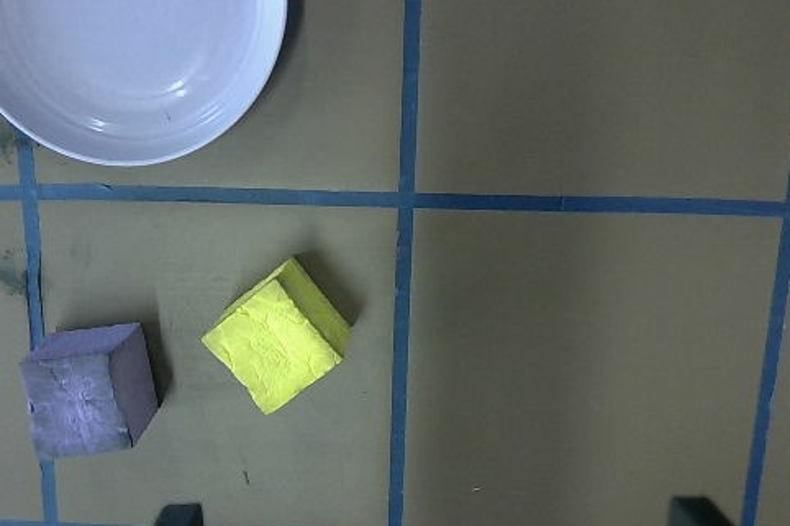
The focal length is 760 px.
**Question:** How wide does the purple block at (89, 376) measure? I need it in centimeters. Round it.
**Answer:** 7

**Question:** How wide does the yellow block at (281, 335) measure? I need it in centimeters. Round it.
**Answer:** 7

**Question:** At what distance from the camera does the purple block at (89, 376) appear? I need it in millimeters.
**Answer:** 445

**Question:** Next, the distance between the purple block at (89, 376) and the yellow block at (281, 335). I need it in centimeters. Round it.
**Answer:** 12

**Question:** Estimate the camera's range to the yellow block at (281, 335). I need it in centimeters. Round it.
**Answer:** 44

